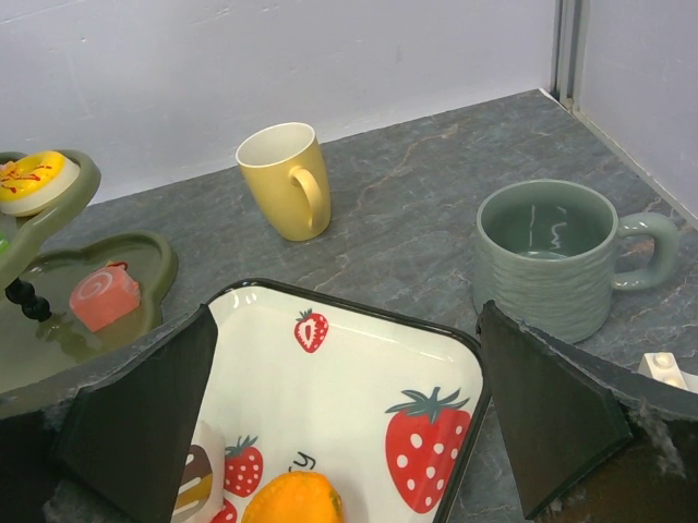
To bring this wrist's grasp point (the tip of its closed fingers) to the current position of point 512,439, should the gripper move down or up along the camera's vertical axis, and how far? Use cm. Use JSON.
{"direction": "down", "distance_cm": 2.9}

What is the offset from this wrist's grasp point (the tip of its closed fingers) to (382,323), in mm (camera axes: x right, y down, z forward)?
(28, 33, 234)

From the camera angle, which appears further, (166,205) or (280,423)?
(166,205)

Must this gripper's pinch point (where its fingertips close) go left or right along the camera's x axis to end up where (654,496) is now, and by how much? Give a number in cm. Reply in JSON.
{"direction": "right", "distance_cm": 4.3}

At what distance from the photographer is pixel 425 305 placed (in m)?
0.40

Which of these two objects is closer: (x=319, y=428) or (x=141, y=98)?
(x=319, y=428)

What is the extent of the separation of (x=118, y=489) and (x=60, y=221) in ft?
1.16

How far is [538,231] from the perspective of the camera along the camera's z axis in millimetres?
359

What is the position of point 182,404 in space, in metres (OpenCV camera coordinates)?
(-0.042, 0.037, 0.120)

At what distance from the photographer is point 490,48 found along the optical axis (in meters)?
0.61

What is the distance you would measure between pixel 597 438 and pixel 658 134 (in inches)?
20.77

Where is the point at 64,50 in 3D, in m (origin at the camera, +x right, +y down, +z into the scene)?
(-0.346, -0.257, 0.572)

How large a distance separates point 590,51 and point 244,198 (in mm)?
468

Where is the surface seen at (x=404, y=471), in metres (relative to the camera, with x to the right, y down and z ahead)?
(0.035, 0.134, 0.298)

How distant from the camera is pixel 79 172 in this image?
406 mm

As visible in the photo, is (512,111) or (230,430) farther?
(512,111)

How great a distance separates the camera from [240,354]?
0.40 meters

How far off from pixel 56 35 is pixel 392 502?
2.050 feet

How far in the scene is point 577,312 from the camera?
0.32 metres

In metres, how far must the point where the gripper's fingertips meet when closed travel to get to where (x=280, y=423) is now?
0.23

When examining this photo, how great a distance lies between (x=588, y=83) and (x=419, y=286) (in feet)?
1.31

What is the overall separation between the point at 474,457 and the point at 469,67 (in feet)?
1.68

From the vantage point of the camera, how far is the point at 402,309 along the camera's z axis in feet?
1.31

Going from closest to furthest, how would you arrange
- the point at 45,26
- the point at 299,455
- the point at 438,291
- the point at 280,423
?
the point at 299,455 < the point at 280,423 < the point at 438,291 < the point at 45,26

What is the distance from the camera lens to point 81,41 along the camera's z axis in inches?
22.31

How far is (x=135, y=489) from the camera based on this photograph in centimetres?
9.5

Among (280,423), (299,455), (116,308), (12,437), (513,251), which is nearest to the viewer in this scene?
(12,437)
